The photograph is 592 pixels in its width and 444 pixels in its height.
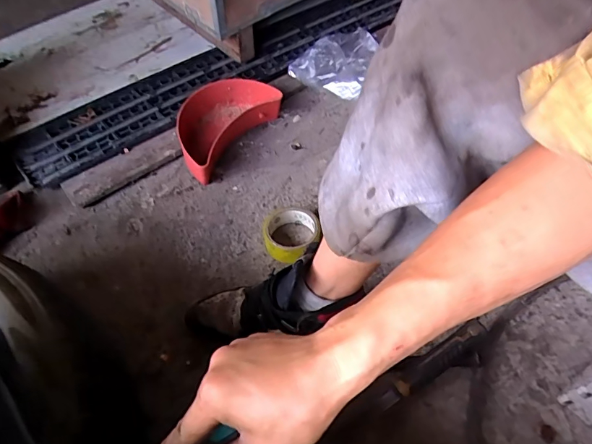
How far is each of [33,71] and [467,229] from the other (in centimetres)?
103.8

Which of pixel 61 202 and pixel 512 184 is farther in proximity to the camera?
pixel 61 202

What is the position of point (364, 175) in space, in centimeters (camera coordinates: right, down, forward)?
(5.8, -4.0, 34.6)

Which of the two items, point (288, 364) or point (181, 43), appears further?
point (181, 43)

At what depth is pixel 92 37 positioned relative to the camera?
981 millimetres

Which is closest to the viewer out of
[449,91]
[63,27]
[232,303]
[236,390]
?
[236,390]

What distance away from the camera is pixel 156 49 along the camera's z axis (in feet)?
3.174

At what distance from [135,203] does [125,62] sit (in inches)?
14.97

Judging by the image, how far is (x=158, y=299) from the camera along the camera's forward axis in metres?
0.671

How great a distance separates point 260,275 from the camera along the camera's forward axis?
68.6 cm

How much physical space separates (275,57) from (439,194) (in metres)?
0.792

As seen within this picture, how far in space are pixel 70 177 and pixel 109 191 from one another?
0.300ft

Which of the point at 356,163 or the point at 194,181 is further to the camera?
the point at 194,181

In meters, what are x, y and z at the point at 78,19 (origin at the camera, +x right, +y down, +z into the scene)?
(-0.559, -0.519, 1.018)

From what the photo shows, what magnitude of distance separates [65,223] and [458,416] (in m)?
0.729

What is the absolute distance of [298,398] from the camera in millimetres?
247

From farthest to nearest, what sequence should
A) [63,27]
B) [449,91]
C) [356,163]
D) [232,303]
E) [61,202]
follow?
[63,27] → [61,202] → [232,303] → [356,163] → [449,91]

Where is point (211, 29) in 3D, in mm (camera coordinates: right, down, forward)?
(-176, -400, 834)

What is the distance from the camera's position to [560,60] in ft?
0.836

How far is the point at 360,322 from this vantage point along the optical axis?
0.260m

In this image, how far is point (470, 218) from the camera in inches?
10.50

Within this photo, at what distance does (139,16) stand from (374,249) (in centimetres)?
95.8

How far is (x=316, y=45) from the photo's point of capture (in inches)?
37.32
